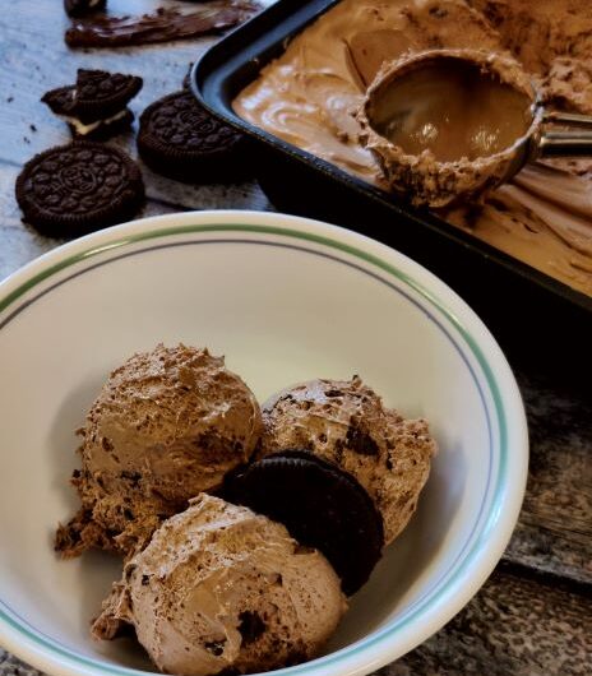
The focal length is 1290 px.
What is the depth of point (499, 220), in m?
0.41
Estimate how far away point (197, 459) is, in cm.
34.6
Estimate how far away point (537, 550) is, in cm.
37.9
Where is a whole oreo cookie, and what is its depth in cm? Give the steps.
Position in the image: (314, 509)
Endpoints: (250, 464), (379, 555)
Span in the image = √((379 − 250)² + (555 − 464)²) = 158 px
Actual span ≈ 4.0 cm
Distance from the camera = focal length × actual span ÷ span in the image = 1290 × 4.0 ÷ 158 = 32.7 cm
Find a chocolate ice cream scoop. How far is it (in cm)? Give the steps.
Position in the image: (156, 444)
Endpoints: (66, 554), (222, 360)
Span in the image = √((222 − 66)² + (554 − 360)²) = 249 px
Actual span ≈ 6.7 cm
Distance from the camera = focal length × actual span ÷ span in the image = 1290 × 6.7 ÷ 249 = 34.7 cm
